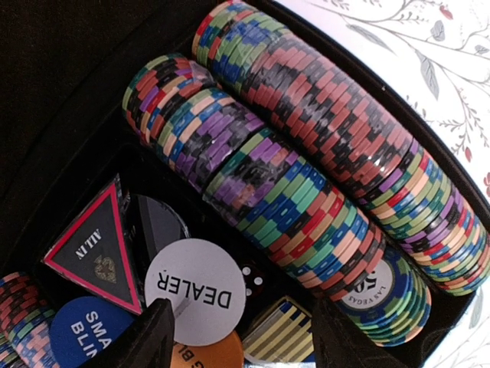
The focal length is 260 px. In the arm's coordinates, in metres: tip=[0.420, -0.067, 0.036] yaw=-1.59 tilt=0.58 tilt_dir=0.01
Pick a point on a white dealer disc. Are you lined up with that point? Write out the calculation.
White dealer disc: pixel (193, 274)
Going straight down, the gripper lands at: (243, 310)
Error right in the image ≈ -0.021 m
Error up in the image ≈ 0.014 m
Image right, in the arm's axes = (cos(yaw), sin(yaw)) = (cos(-1.59), sin(-1.59)) = (-0.019, -1.000)
Image up, in the arm's axes = (-sin(yaw), cos(yaw)) = (1.000, -0.019)
Move = error right * image right + error up * image up = -0.021 * (-0.019, -1.000) + 0.014 * (1.000, -0.019) = (0.014, 0.021) m
Target = tip + move = (0.420, -0.067) + (0.014, 0.021) = (0.434, -0.046) m
Length of the move = sqrt(0.014^2 + 0.021^2) = 0.025 m
Lined up (within 0.02 m)? 0.025 >= 0.02, so no
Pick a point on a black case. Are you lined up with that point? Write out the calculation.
Black case: pixel (87, 145)
Going straight down, the gripper lands at: (243, 310)
Error right in the image ≈ -0.066 m
Error up in the image ≈ 0.067 m
Image right, in the arm's axes = (cos(yaw), sin(yaw)) = (cos(-1.59), sin(-1.59)) = (-0.019, -1.000)
Image up, in the arm's axes = (-sin(yaw), cos(yaw)) = (1.000, -0.019)
Move = error right * image right + error up * image up = -0.066 * (-0.019, -1.000) + 0.067 * (1.000, -0.019) = (0.068, 0.065) m
Target = tip + move = (0.420, -0.067) + (0.068, 0.065) = (0.488, -0.002) m
Length of the move = sqrt(0.068^2 + 0.065^2) = 0.094 m
Lined up (within 0.02 m)? 0.094 >= 0.02, so no
